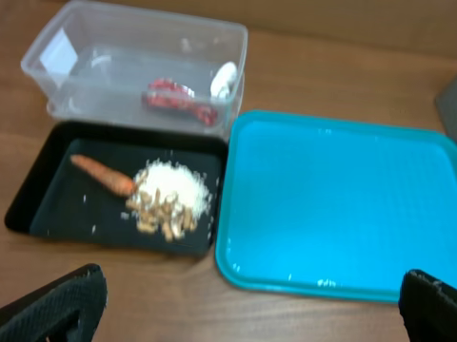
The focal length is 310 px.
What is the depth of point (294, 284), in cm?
41.5
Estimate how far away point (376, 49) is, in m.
0.709
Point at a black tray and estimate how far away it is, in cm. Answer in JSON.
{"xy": [50, 214], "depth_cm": 42.8}
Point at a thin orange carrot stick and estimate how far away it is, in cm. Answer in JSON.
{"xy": [114, 180], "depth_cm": 44.0}
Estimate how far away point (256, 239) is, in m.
0.443
